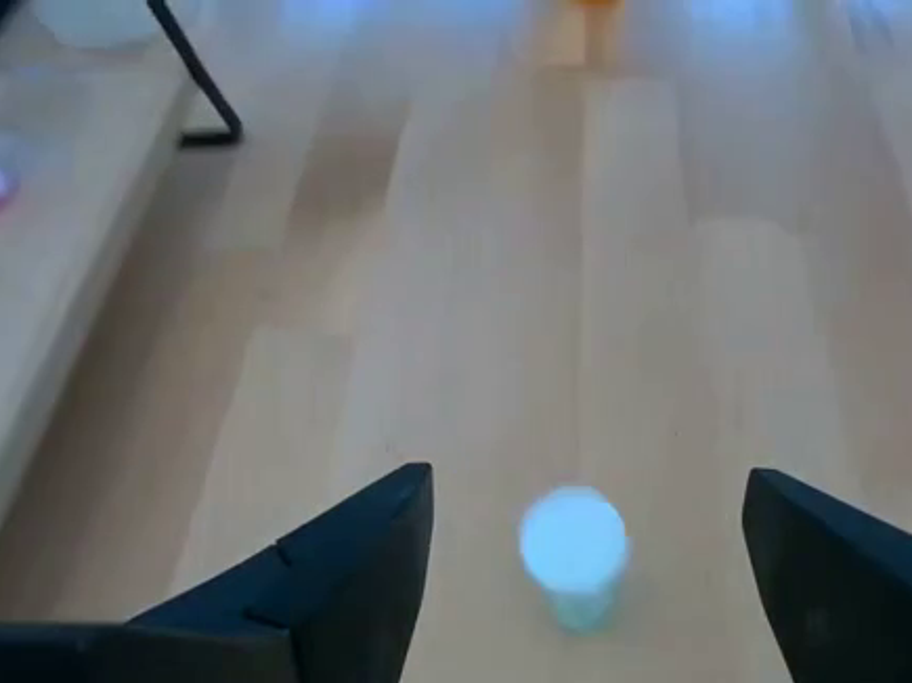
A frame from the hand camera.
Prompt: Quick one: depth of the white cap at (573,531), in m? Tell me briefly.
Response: The camera sees the white cap at (573,531) at a depth of 0.166 meters.

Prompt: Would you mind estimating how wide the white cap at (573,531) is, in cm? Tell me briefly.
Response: From the image, the width of the white cap at (573,531) is estimated at 2.6 centimeters.

